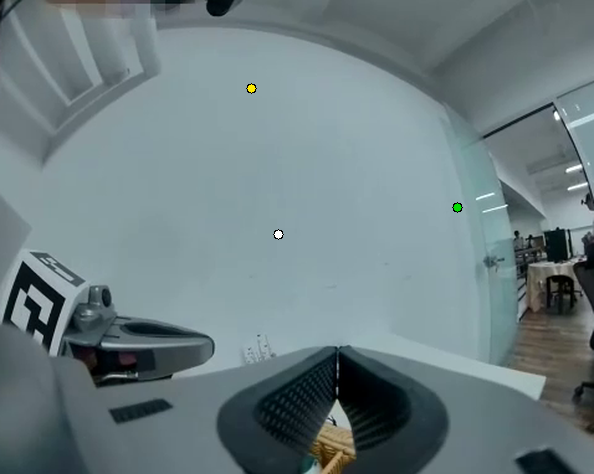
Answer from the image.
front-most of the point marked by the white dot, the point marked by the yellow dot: point marked by the white dot
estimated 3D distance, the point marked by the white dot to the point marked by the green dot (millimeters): 1134
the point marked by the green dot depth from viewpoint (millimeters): 937
